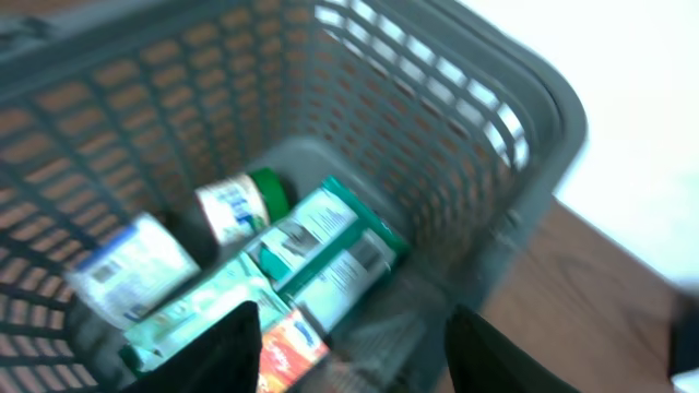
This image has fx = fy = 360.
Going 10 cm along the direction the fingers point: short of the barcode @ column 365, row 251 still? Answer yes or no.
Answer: Yes.
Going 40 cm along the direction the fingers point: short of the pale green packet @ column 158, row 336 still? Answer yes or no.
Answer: No.
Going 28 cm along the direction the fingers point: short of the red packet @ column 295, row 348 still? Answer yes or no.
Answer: No.
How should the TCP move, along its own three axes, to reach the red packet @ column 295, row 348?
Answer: Left by 5.4 cm, down by 20.9 cm, forward by 17.1 cm.
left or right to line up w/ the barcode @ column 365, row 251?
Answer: Right.
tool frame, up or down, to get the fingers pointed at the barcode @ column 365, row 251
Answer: Down.
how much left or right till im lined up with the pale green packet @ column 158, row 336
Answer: Left by 18.0 cm.
